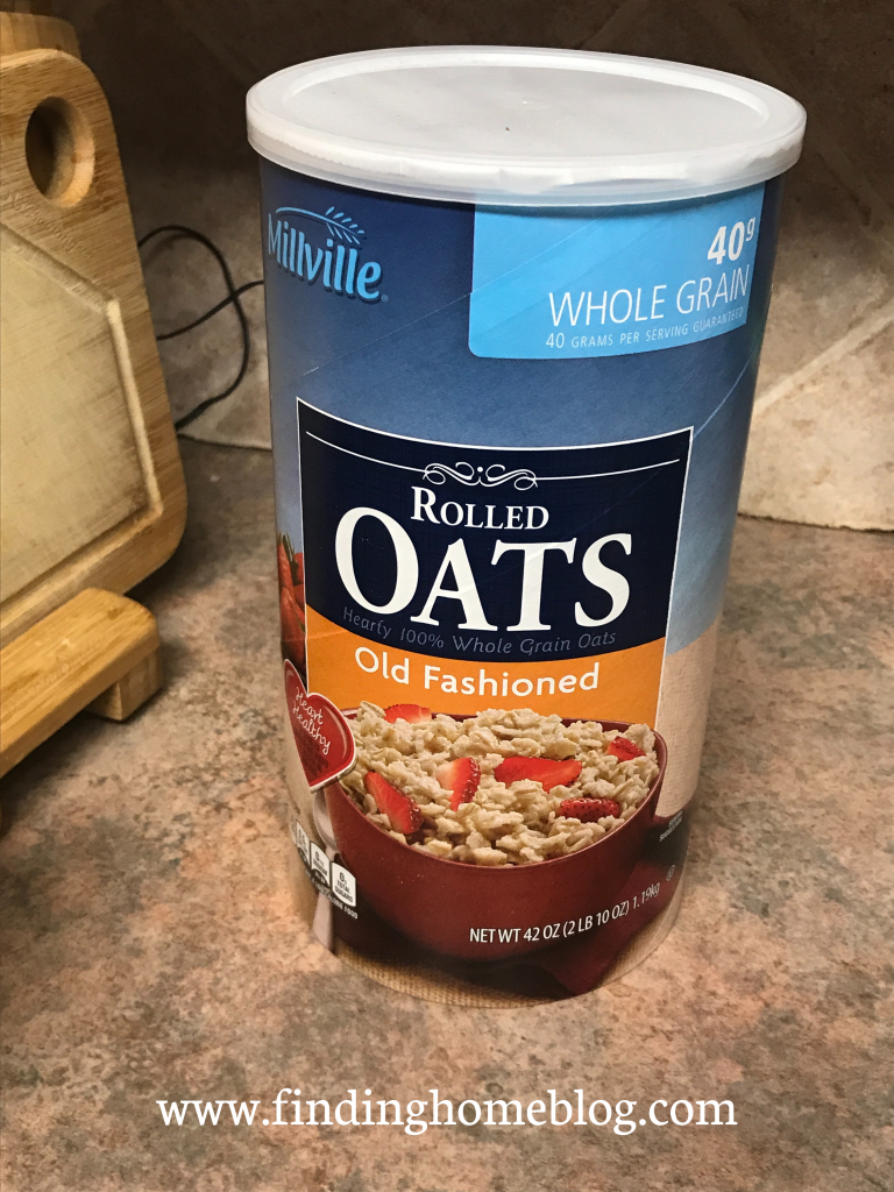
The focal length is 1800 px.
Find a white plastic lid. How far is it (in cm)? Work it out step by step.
Position in the image: (524, 127)
Endpoints: (252, 116), (800, 136)
Size in the image = sqrt((800 - 252)^2 + (136 - 116)^2) = 548 px
Actual size: about 13.7 cm
Depth = focal length * actual size / size in the image = 1800 * 13.7 / 548 = 45.0 cm
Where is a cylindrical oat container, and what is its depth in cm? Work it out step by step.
Position in the image: (505, 490)
Endpoints: (477, 998), (527, 54)
Size in the image = sqrt((527 - 477)^2 + (998 - 54)^2) = 945 px
Actual size: about 24.5 cm
Depth = focal length * actual size / size in the image = 1800 * 24.5 / 945 = 46.7 cm
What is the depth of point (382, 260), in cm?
43.4
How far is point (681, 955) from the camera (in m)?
0.545
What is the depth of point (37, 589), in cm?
64.3
